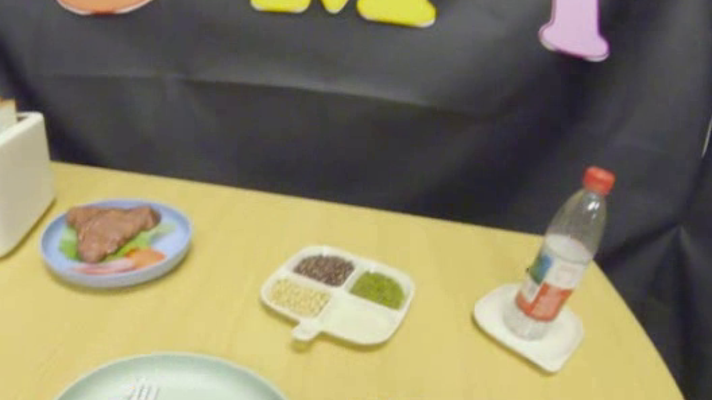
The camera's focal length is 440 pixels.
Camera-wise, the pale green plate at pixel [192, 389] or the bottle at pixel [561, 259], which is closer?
The pale green plate.
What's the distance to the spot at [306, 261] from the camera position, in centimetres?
~53.8 cm.
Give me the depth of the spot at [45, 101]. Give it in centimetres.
~74.7 cm.
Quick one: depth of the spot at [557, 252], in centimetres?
~42.8 cm.
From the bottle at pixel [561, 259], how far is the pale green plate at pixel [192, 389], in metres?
~0.389 m.
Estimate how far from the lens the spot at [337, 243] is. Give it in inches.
~24.7 in.
